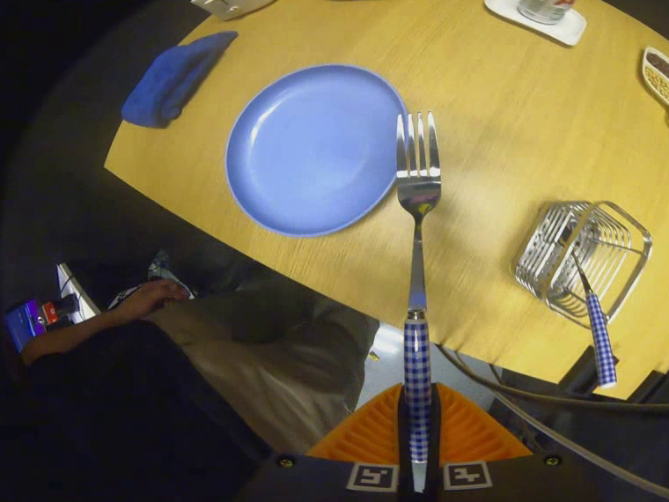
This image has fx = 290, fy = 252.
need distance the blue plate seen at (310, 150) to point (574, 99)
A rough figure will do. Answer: 303 mm
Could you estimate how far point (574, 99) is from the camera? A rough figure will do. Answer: 193 mm
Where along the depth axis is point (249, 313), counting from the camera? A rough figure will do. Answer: 469 mm
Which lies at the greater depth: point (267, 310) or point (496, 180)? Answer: point (267, 310)
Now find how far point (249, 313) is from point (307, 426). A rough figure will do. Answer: 250 mm
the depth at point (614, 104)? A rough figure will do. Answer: 171 mm
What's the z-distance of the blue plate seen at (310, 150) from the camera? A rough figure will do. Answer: 296 mm
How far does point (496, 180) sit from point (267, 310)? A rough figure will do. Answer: 446 mm
